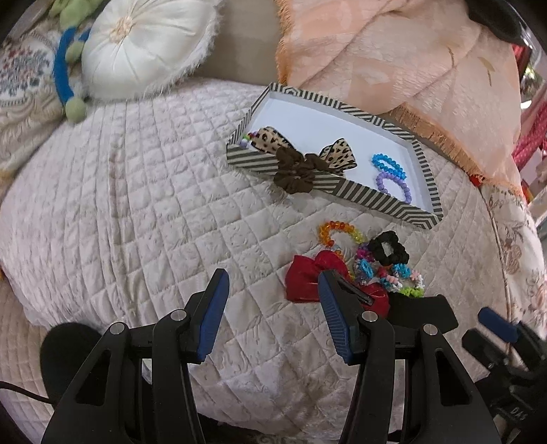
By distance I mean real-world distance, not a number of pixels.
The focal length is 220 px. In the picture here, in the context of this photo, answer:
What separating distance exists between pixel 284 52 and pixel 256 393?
55.2 centimetres

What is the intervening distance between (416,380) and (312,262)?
0.156 meters

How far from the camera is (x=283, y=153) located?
230 millimetres

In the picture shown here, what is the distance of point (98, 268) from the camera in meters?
0.176

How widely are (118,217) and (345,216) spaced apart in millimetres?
283

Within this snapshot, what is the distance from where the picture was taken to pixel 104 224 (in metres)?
0.201

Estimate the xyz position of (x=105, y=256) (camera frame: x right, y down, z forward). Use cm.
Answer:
(-18.5, 3.8, 18.3)

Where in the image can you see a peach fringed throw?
[398,55]

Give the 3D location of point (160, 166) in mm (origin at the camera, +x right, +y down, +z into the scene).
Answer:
(-157, -78, 264)

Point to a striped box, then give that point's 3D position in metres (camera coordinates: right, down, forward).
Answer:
[380, 202], at (0.144, -0.027, 0.265)

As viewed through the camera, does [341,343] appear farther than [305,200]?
No

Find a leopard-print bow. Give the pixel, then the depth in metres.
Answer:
(272, 139), 0.266 metres

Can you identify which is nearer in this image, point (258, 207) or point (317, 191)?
point (258, 207)

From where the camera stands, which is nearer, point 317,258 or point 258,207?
point 317,258

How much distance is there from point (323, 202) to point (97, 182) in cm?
32.0

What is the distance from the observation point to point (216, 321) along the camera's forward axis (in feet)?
0.291

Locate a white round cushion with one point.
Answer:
[146, 41]

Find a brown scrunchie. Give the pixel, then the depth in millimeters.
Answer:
(296, 170), 240 millimeters

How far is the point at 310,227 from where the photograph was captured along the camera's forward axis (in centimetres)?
24.9

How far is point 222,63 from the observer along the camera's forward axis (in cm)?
44.6

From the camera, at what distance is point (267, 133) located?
266 mm

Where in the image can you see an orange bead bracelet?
(340,227)

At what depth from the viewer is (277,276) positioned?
211mm
